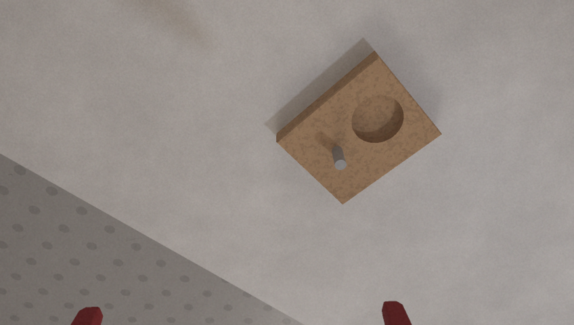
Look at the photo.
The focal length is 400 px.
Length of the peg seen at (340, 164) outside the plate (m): 0.014
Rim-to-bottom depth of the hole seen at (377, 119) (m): 0.006
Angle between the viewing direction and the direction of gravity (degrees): 30
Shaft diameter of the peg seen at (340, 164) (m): 0.005
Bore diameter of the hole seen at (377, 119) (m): 0.025
